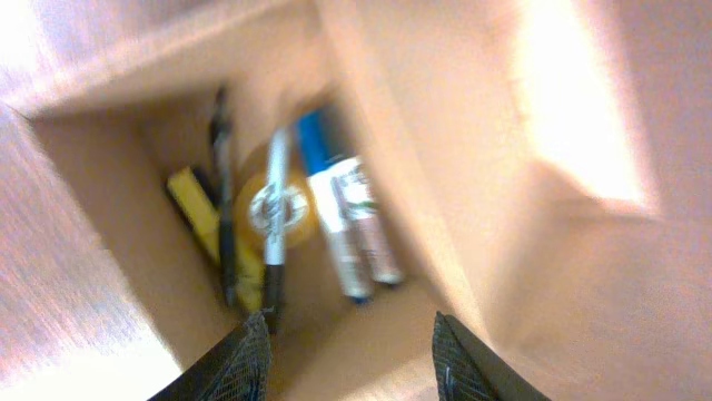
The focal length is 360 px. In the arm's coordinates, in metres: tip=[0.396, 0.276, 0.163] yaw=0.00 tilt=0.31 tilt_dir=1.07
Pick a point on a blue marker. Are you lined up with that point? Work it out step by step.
Blue marker: pixel (327, 192)
Where the gripper would land: (319, 214)
Error right in the picture ≈ 0.006 m
Error up in the picture ≈ 0.016 m
Picture right, in the arm's axes = (cos(yaw), sin(yaw)) = (cos(0.00), sin(0.00)) = (1.000, 0.000)
Picture up, in the arm's axes = (-sin(yaw), cos(yaw)) = (0.000, 1.000)
Move = error right · picture right + error up · picture up = 0.006 · (1.000, 0.000) + 0.016 · (0.000, 1.000) = (0.006, 0.016) m
New position = tip + move = (0.396, 0.276) + (0.006, 0.016) = (0.402, 0.292) m
Length of the move = √(0.006² + 0.016²) = 0.017 m
Lined up (within 0.02 m)? 0.017 < 0.02, so yes
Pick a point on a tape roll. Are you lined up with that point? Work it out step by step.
Tape roll: pixel (296, 207)
Where the gripper would land: (319, 214)
Error right in the picture ≈ -0.015 m
Error up in the picture ≈ 0.006 m
Picture right, in the arm's axes = (cos(yaw), sin(yaw)) = (cos(0.00), sin(0.00)) = (1.000, 0.000)
Picture up, in the arm's axes = (-sin(yaw), cos(yaw)) = (0.000, 1.000)
Move = error right · picture right + error up · picture up = -0.015 · (1.000, 0.000) + 0.006 · (0.000, 1.000) = (-0.015, 0.006) m
New position = tip + move = (0.396, 0.276) + (-0.015, 0.006) = (0.381, 0.282) m
Length of the move = √((-0.015)² + 0.006²) = 0.016 m
Lined up (within 0.02 m)? 0.016 < 0.02, so yes
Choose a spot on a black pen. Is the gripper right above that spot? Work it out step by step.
Black pen: pixel (223, 191)
Where the gripper would land: (319, 214)
Error right in the picture ≈ -0.063 m
Error up in the picture ≈ 0.017 m
Picture right, in the arm's axes = (cos(yaw), sin(yaw)) = (cos(0.00), sin(0.00)) = (1.000, 0.000)
Picture up, in the arm's axes = (-sin(yaw), cos(yaw)) = (0.000, 1.000)
Move = error right · picture right + error up · picture up = -0.063 · (1.000, 0.000) + 0.017 · (0.000, 1.000) = (-0.063, 0.017) m
New position = tip + move = (0.396, 0.276) + (-0.063, 0.017) = (0.333, 0.293) m
Length of the move = √((-0.063)² + 0.017²) = 0.065 m
Lined up (within 0.02 m)? 0.065 ≥ 0.02, so no
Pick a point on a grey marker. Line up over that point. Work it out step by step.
Grey marker: pixel (373, 241)
Where the gripper would land: (319, 214)
Error right in the picture ≈ 0.041 m
Error up in the picture ≈ -0.023 m
Picture right, in the arm's axes = (cos(yaw), sin(yaw)) = (cos(0.00), sin(0.00)) = (1.000, 0.000)
Picture up, in the arm's axes = (-sin(yaw), cos(yaw)) = (0.000, 1.000)
Move = error right · picture right + error up · picture up = 0.041 · (1.000, 0.000) + (-0.023) · (0.000, 1.000) = (0.041, -0.023) m
New position = tip + move = (0.396, 0.276) + (0.041, -0.023) = (0.437, 0.253) m
Length of the move = √(0.041² + (-0.023)²) = 0.047 m
Lined up before the move (within 0.02 m)? 0.047 ≥ 0.02, so no
